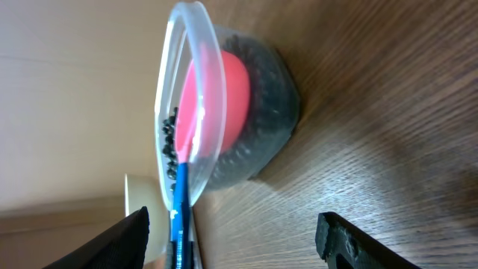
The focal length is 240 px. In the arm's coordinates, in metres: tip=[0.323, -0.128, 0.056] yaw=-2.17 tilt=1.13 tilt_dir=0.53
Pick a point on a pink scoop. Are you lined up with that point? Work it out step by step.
Pink scoop: pixel (237, 90)
Where the gripper would land if lowered straight down: (355, 198)
Error right in the picture ~ -0.045 m
Error up in the picture ~ 0.059 m
Picture right, in the arm's axes = (cos(yaw), sin(yaw)) = (cos(-2.17), sin(-2.17)) = (-0.564, -0.826)
Picture up, in the arm's axes = (-sin(yaw), cos(yaw)) = (0.826, -0.564)
Move = error right * picture right + error up * picture up = -0.045 * (-0.564, -0.826) + 0.059 * (0.826, -0.564) = (0.074, 0.004) m
Target = tip + move = (0.323, -0.128) + (0.074, 0.004) = (0.397, -0.124) m
Length of the move = sqrt(0.074**2 + 0.004**2) = 0.074 m
Lined up (within 0.02 m)? 0.074 >= 0.02, so no
